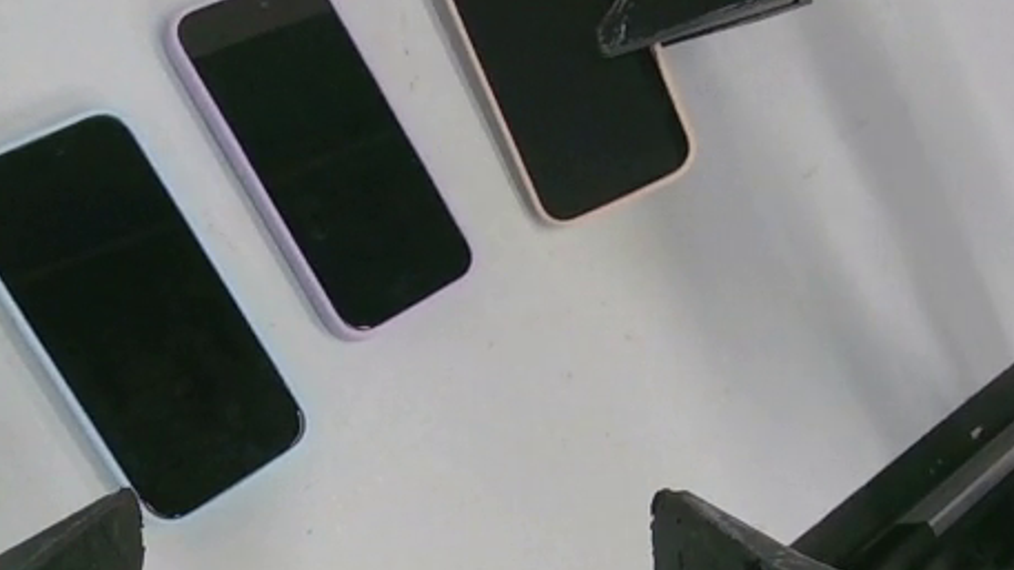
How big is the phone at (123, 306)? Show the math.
Actual size: about 14.7 cm
Edge pixels: (21, 143), (235, 485)
Size in the image = sqrt((235 - 21)^2 + (485 - 143)^2) = 403 px
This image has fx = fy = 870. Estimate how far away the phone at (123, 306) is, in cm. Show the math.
Distance from the camera = focal length * actual size / size in the image = 870 * 14.7 / 403 = 31.7 cm
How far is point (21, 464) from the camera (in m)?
0.307
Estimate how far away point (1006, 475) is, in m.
0.509
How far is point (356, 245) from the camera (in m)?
0.356
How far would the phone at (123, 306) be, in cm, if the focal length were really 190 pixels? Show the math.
Distance from the camera = focal length * actual size / size in the image = 190 * 14.7 / 403 = 6.9 cm
